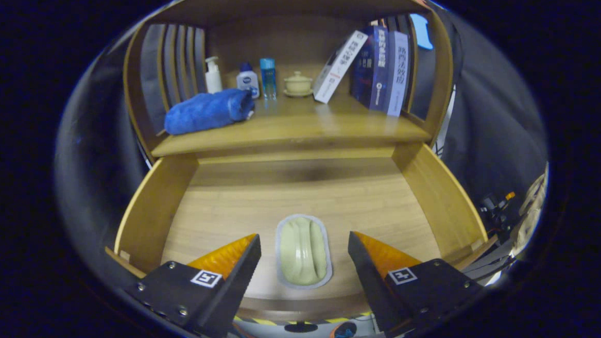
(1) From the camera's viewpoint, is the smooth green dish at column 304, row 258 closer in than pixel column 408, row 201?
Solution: yes
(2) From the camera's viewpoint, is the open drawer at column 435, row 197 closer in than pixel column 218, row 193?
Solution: yes
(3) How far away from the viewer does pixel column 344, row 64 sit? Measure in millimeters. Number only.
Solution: 303
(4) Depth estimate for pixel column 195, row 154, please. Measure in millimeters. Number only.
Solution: 348
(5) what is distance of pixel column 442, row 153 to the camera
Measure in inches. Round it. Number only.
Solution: 35
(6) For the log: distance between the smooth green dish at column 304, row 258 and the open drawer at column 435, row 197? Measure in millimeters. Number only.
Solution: 248
